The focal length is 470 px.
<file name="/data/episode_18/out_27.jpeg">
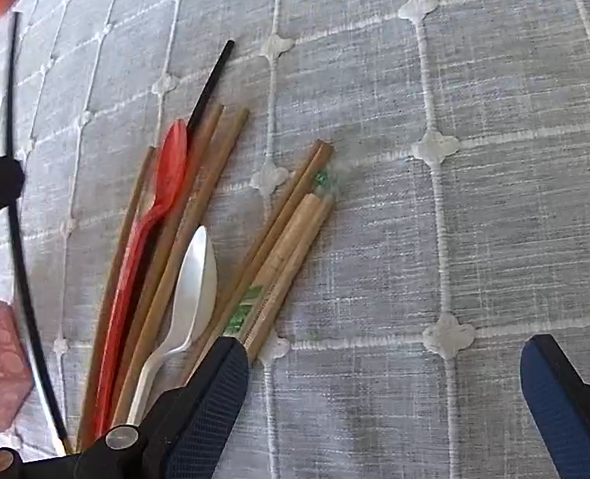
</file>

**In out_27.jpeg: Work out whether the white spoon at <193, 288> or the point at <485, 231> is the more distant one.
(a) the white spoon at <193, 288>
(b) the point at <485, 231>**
a

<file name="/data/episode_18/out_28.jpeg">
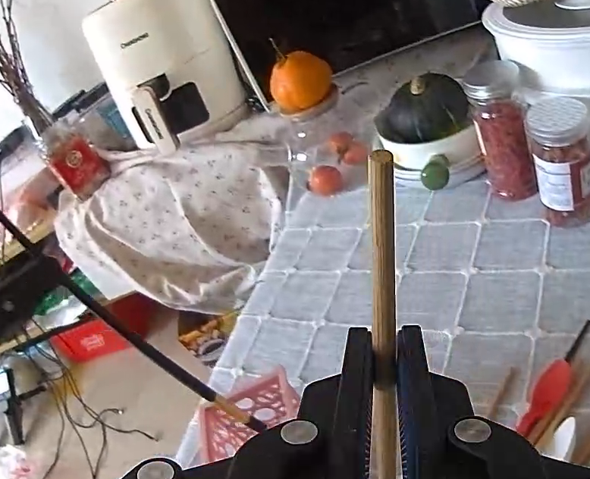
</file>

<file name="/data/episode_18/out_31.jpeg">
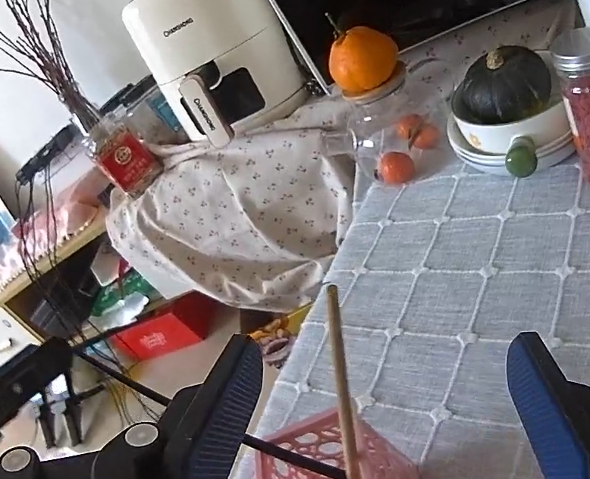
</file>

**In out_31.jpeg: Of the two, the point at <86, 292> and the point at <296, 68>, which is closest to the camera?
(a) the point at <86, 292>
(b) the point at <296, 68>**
b

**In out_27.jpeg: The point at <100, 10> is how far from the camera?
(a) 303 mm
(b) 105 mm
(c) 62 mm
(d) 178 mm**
a

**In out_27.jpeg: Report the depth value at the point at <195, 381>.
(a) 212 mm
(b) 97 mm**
b

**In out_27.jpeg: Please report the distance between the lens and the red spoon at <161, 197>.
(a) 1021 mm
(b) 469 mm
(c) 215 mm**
c

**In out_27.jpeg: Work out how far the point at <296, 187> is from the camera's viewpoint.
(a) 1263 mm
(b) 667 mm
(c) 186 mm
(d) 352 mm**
c

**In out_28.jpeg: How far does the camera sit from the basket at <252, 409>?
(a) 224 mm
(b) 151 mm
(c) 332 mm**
c

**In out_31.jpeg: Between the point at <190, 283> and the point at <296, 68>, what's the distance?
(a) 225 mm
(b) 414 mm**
b

